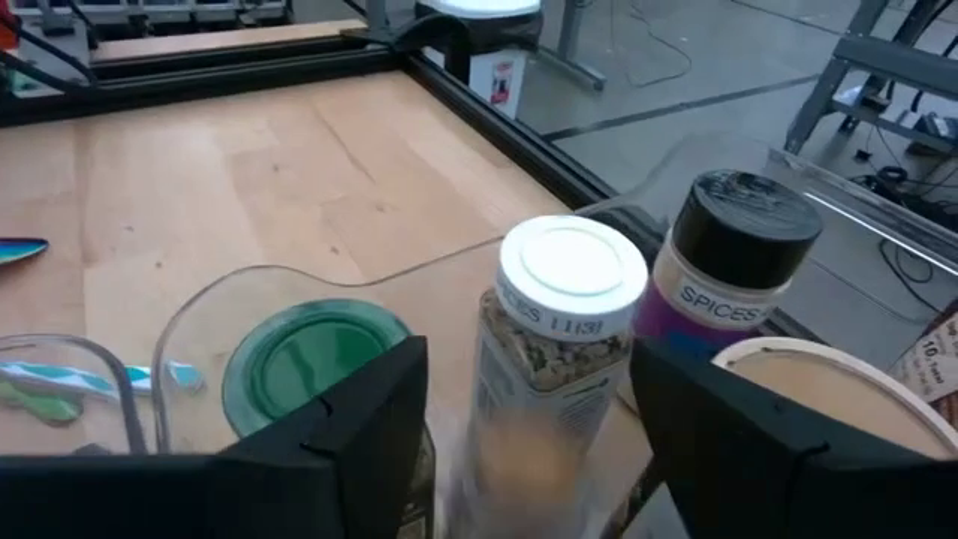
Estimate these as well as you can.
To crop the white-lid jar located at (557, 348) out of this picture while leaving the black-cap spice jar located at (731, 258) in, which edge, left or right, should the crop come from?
left

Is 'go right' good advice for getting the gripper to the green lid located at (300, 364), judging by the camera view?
no

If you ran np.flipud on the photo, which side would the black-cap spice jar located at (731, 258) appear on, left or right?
right

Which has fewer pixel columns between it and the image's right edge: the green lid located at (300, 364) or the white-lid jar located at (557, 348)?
the white-lid jar

